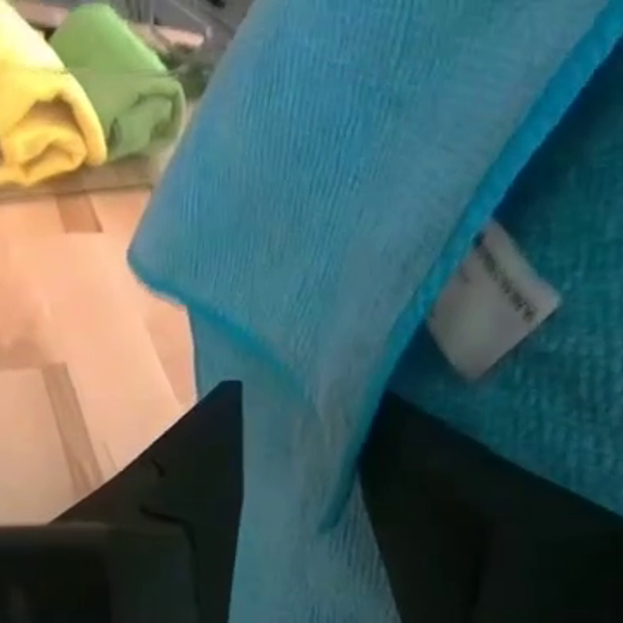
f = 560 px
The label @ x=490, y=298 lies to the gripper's right.
